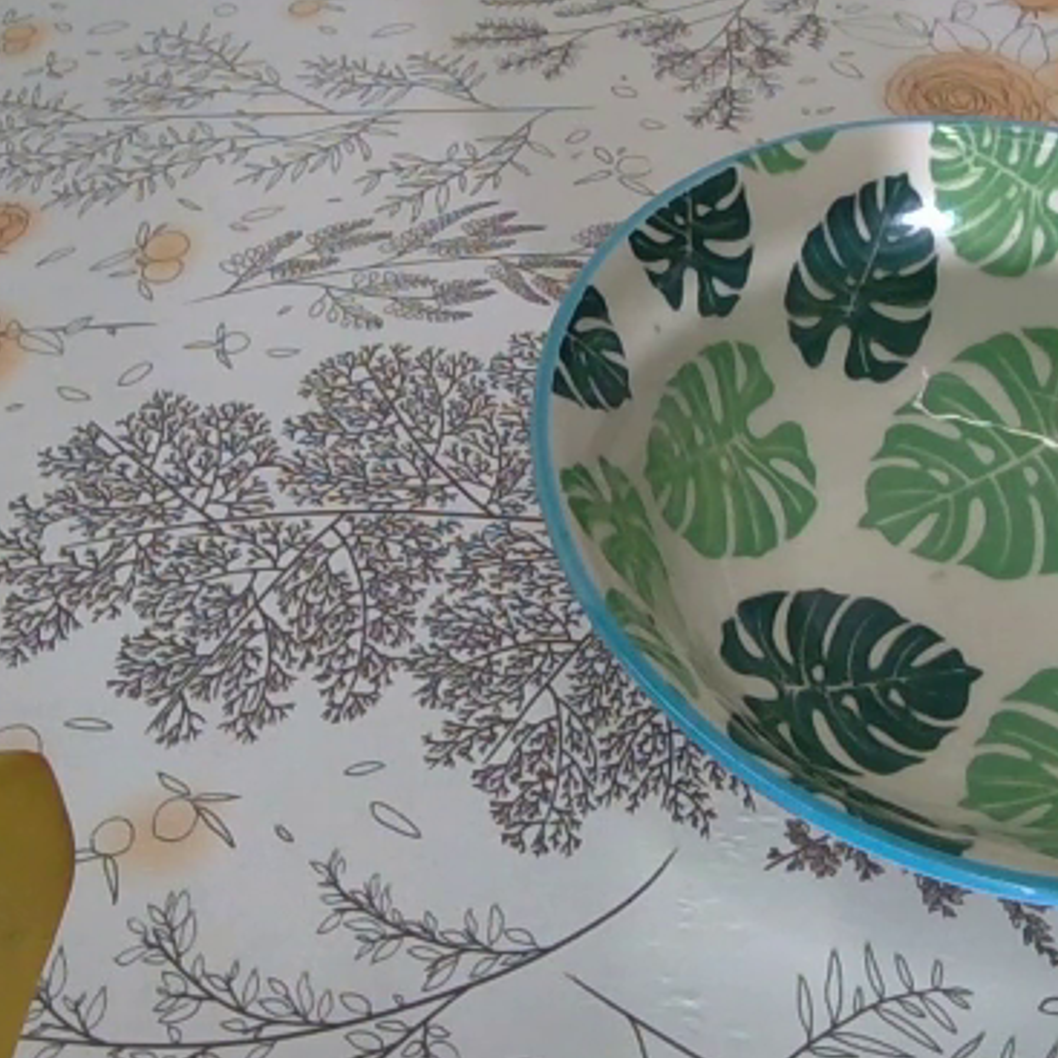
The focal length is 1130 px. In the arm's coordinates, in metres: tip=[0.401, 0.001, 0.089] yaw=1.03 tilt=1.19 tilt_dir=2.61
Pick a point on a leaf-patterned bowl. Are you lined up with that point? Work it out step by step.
Leaf-patterned bowl: at (1039, 517)
Where the gripper would land if it went straight down: (641, 1025)
Error right in the image: about 0.067 m
Error up in the image: about 0.068 m
Image right, in the arm's axes = (cos(yaw), sin(yaw)) = (cos(1.03), sin(1.03)) = (0.515, 0.857)
Image up, in the arm's axes = (-sin(yaw), cos(yaw)) = (-0.857, 0.515)
Move = error right * image right + error up * image up = 0.067 * (0.515, 0.857) + 0.068 * (-0.857, 0.515) = (-0.024, 0.092) m
Target = tip + move = (0.401, 0.001) + (-0.024, 0.092) = (0.377, 0.093) m
Length of the move = sqrt((-0.024)^2 + 0.092^2) = 0.095 m
Lined up (within 0.02 m)? 0.095 >= 0.02, so no
